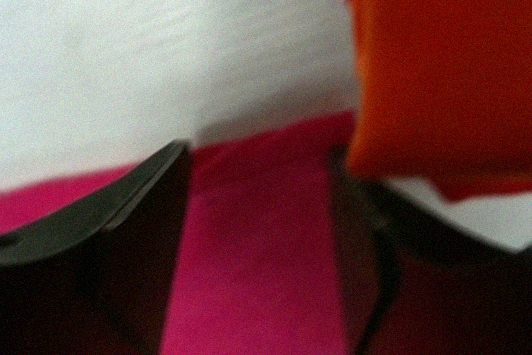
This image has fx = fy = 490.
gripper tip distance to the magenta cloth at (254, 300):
6 cm
